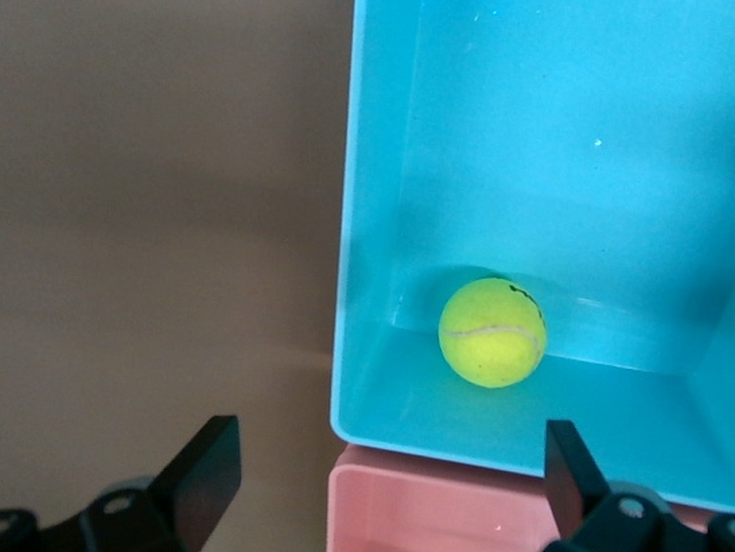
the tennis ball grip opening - 6.6 cm
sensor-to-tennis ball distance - 29.9 cm
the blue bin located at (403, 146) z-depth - 30.6 cm
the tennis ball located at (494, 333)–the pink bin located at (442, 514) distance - 23.1 cm
